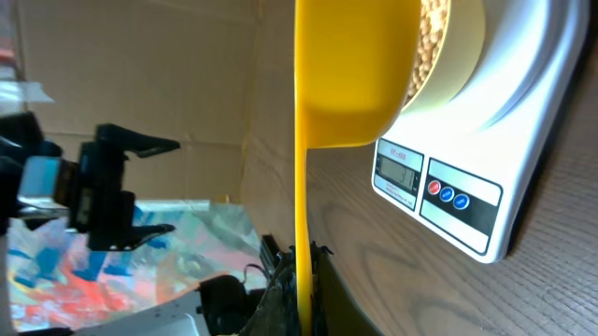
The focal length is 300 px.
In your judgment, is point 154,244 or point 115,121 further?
point 154,244

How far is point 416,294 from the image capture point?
0.961ft

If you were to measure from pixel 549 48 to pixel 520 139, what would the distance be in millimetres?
53

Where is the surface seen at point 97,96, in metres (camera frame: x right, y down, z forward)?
(-0.548, -0.193, 0.830)

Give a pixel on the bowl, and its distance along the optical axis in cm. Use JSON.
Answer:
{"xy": [452, 51], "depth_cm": 17.8}

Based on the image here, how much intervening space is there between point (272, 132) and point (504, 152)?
0.59 m

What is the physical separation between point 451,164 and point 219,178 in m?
0.89

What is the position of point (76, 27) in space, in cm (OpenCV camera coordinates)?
(-56.2, -35.6, 76.7)

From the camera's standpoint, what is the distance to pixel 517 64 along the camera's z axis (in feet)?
0.59

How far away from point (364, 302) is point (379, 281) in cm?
4.5

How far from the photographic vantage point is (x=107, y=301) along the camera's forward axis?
40.86 inches

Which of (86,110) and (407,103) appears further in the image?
(86,110)

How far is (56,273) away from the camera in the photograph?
0.96m

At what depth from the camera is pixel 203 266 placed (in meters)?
1.11

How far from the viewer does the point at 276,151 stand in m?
0.72

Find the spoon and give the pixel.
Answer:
[350, 76]

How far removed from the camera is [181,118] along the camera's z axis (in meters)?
0.93

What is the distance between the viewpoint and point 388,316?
0.33 metres

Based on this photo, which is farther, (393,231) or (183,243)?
(183,243)
